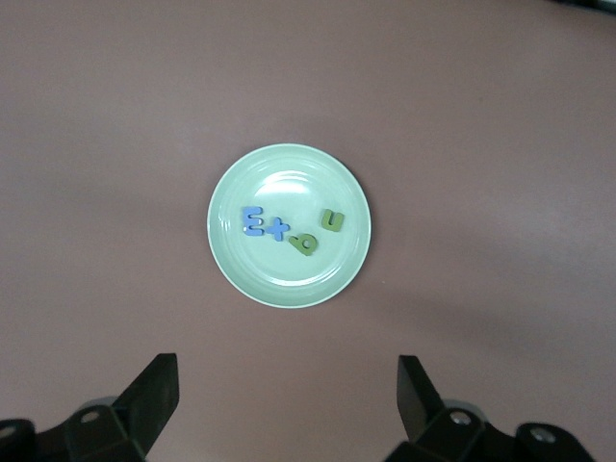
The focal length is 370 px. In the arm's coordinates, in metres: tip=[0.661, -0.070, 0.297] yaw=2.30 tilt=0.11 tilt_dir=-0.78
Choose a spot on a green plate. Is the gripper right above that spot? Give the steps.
Green plate: pixel (292, 183)
Where the gripper would land: (329, 261)
Offset right in the image: about -0.044 m
Offset up in the image: about 0.098 m
Image right, in the arm's axes = (cos(yaw), sin(yaw)) = (cos(2.30), sin(2.30)) = (-0.666, 0.746)
Image up, in the arm's axes = (-sin(yaw), cos(yaw)) = (-0.746, -0.666)
Move = offset right * image right + offset up * image up = -0.044 * (-0.666, 0.746) + 0.098 * (-0.746, -0.666) = (-0.044, -0.098) m
Target = tip + move = (0.661, -0.070) + (-0.044, -0.098) = (0.617, -0.168) m
Length of the move = sqrt((-0.044)^2 + (-0.098)^2) = 0.107 m
Lined up (within 0.02 m)? 0.107 >= 0.02, so no
